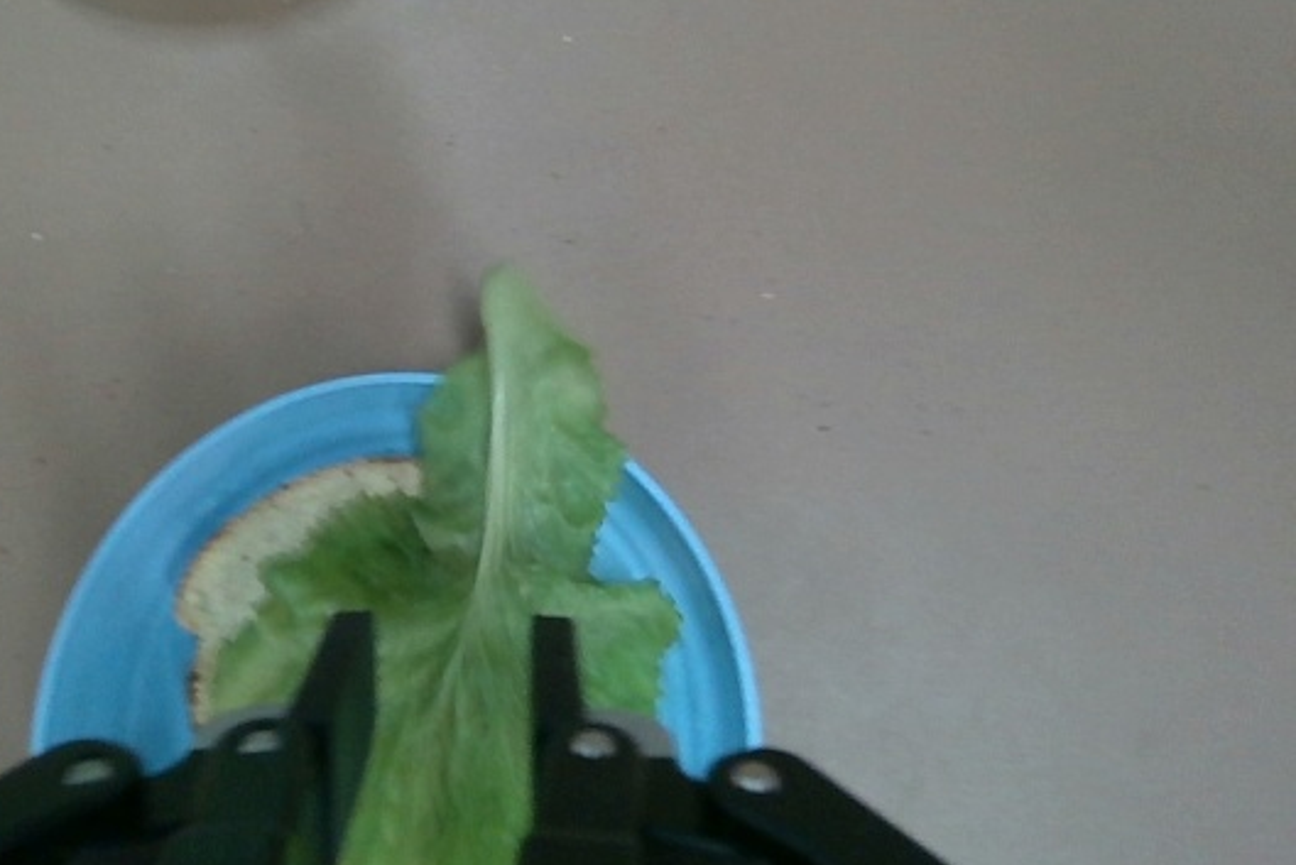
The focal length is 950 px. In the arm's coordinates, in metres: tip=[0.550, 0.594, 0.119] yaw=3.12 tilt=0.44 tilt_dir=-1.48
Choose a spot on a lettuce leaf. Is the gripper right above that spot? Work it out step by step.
Lettuce leaf: at (486, 572)
Spot straight below the gripper: (493, 664)
Error right in the image: about -0.002 m
Error up in the image: about 0.023 m
Image right, in the arm's axes = (cos(yaw), sin(yaw)) = (cos(3.12), sin(3.12)) = (-1.000, 0.022)
Image up, in the arm's axes = (-sin(yaw), cos(yaw)) = (-0.022, -1.000)
Move = error right * image right + error up * image up = -0.002 * (-1.000, 0.022) + 0.023 * (-0.022, -1.000) = (0.001, -0.023) m
Goal = tip + move = (0.550, 0.594) + (0.001, -0.023) = (0.551, 0.571) m
Distance to move = sqrt(0.001^2 + (-0.023)^2) = 0.023 m
Lined up (within 0.02 m)? 0.023 >= 0.02, so no
